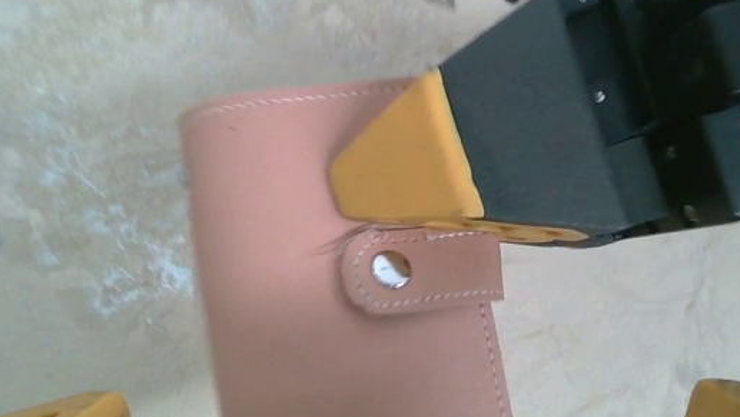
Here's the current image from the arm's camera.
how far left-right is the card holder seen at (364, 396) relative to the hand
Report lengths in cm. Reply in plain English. Lining my fingers up with the card holder takes a sideways move of 0.9cm left.
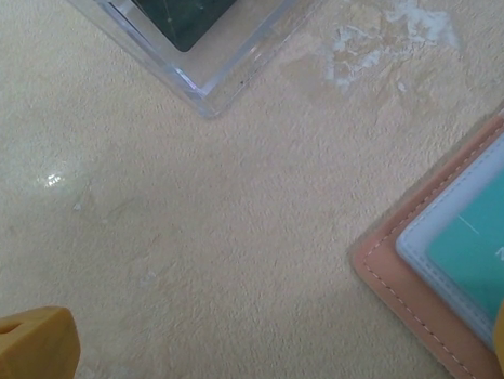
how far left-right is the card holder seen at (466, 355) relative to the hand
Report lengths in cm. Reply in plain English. Lining my fingers up with the card holder seen at (466, 355) takes a sideways move of 4.6cm right.
